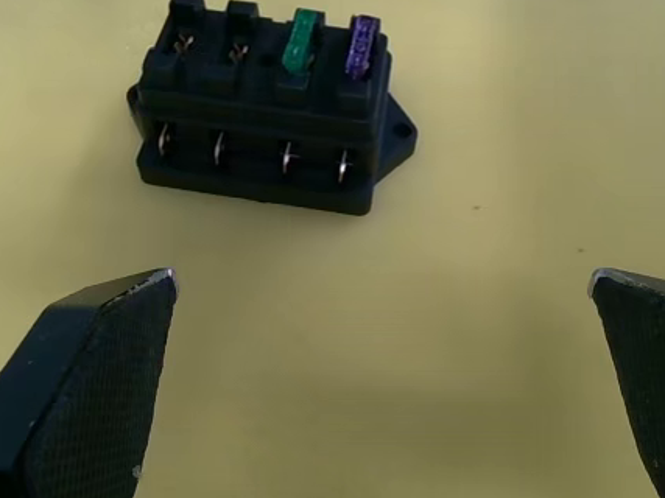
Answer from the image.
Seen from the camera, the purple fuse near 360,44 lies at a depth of 14.5 cm.
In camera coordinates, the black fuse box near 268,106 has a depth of 14.6 cm.
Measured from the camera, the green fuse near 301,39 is 14.6 cm away.
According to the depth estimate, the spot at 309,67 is 15.0 cm from the camera.
